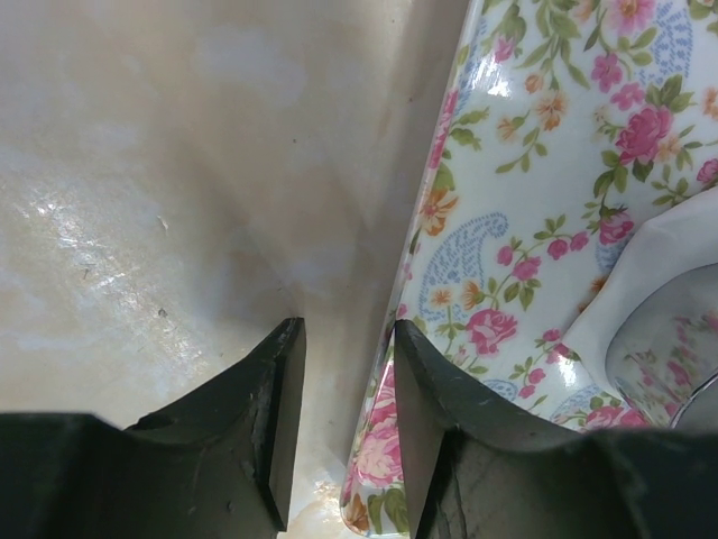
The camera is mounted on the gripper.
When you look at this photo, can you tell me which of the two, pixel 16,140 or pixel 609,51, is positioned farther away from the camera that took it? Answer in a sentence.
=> Between pixel 16,140 and pixel 609,51, the greater distance from the camera belongs to pixel 609,51.
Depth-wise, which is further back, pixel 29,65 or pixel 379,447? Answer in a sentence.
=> Of pixel 29,65 and pixel 379,447, the one with the larger depth is pixel 379,447.
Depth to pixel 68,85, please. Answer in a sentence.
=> The camera depth at pixel 68,85 is 10.4 cm.
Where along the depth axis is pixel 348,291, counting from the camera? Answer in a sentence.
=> In camera coordinates, pixel 348,291 has a depth of 14.7 cm.
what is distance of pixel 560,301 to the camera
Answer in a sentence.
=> Pixel 560,301 sits 17.1 cm from the camera.
